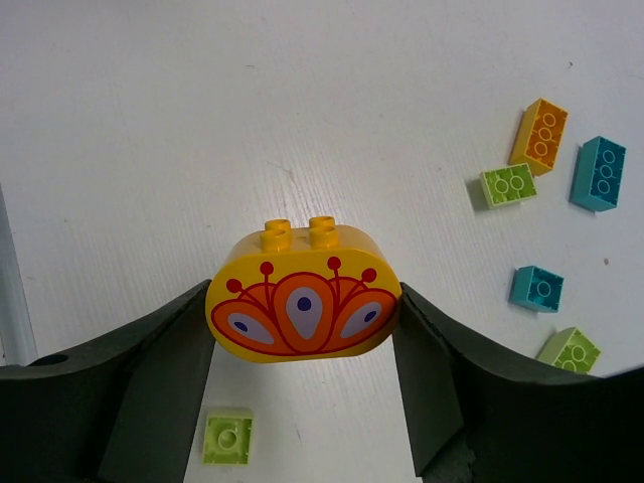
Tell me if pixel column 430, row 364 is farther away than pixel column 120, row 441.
Yes

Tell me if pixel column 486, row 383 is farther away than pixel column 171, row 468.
No

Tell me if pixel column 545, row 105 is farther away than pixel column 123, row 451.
Yes

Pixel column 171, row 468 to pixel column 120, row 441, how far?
It's about 3.3 cm.

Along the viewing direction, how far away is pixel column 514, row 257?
35.5 cm or so.

